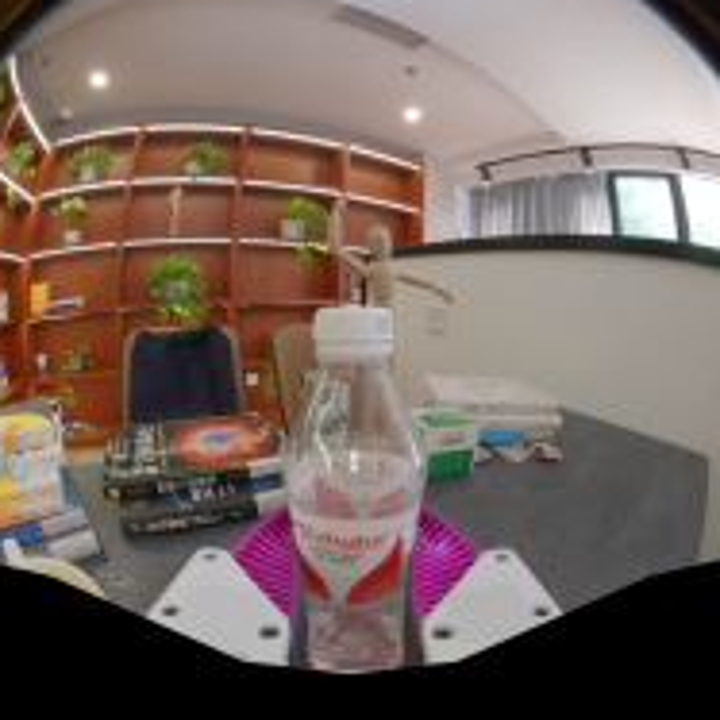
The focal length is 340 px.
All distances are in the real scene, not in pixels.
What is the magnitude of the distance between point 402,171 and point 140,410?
112.19 inches

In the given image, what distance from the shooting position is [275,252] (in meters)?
2.303

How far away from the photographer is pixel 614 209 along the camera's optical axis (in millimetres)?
1789

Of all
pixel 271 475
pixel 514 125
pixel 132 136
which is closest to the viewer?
pixel 271 475

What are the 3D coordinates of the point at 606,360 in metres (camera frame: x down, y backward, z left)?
(-0.004, -0.621, -0.569)

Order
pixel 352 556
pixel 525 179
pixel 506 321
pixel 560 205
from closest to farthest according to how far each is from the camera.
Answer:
pixel 352 556 < pixel 506 321 < pixel 560 205 < pixel 525 179

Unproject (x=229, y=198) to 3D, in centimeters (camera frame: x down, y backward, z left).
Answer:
(-115.3, -206.2, 91.8)

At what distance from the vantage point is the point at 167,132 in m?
1.632

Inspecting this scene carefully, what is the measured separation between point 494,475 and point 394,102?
2.396 m

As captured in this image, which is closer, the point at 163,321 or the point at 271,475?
the point at 271,475

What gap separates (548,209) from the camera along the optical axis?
2303 mm

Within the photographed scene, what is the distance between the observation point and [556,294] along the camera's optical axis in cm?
72.6

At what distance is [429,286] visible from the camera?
16.82 inches

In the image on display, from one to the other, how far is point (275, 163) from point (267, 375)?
159.7 cm

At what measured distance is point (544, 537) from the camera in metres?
0.281

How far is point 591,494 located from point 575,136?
2667 mm

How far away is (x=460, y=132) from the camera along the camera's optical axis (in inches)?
86.59

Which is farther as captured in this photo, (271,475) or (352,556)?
(271,475)

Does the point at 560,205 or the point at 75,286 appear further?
the point at 560,205

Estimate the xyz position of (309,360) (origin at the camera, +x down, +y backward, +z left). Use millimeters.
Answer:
(-1, -1036, 155)

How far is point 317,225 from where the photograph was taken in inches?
87.74

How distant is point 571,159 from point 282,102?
2278 millimetres

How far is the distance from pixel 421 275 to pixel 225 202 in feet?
5.526
